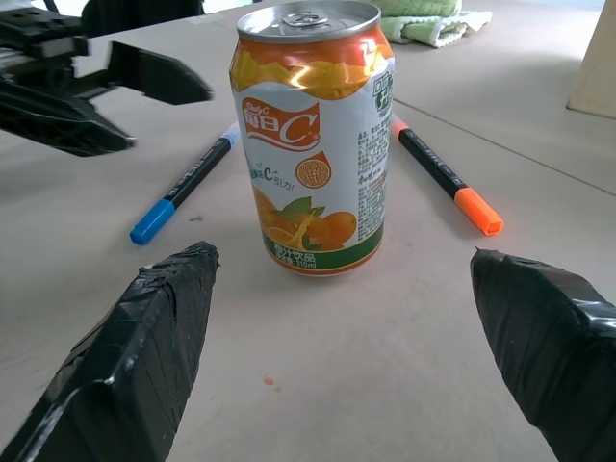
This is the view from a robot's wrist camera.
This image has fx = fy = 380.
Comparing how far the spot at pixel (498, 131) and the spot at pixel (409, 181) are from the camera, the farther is the spot at pixel (498, 131).
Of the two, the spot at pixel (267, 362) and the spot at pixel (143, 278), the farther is the spot at pixel (267, 362).
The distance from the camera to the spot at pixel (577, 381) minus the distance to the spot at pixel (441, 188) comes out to -0.16 m.
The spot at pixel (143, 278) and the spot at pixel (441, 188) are 0.19 m apart.
